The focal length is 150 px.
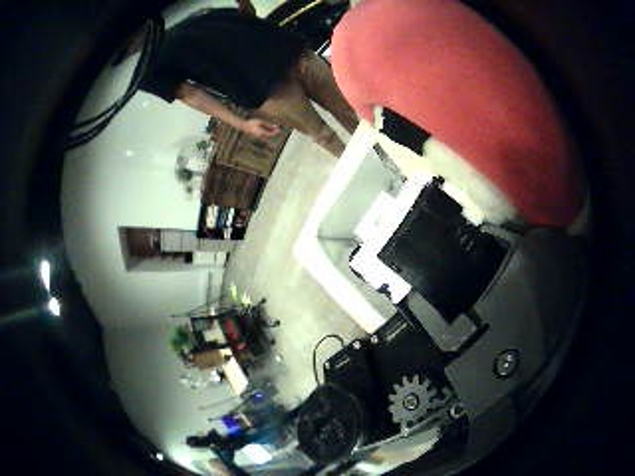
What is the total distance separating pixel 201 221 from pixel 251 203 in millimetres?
806

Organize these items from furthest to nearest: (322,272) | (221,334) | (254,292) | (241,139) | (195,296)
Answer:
(195,296) > (254,292) > (221,334) > (241,139) > (322,272)

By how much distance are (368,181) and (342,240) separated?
5.15 inches

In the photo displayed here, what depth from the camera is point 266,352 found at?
200.6cm

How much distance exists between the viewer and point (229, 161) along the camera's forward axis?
5.137 feet

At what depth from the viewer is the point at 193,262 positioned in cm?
250.5

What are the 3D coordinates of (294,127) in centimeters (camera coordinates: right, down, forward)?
(-11.6, -58.8, 72.3)

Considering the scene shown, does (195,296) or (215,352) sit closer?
(215,352)

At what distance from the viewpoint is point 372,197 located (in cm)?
28.9

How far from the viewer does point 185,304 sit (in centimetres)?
261.9

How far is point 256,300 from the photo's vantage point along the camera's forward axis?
7.090ft

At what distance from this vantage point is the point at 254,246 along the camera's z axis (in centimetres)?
222.1

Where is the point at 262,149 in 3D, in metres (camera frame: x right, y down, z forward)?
(-0.690, -1.103, 1.752)

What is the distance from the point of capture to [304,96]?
1.850ft

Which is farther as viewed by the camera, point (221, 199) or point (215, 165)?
point (221, 199)

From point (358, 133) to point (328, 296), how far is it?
51.09 inches

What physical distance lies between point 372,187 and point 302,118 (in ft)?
2.13

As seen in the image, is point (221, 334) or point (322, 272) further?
point (221, 334)

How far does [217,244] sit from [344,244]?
9.067 ft

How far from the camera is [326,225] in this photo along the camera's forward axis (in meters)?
0.27

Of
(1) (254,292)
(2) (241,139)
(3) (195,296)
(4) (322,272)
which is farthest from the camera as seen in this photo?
(3) (195,296)

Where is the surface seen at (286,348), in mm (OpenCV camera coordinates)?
(-386, 1527, 1683)

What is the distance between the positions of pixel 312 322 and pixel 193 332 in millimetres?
2133
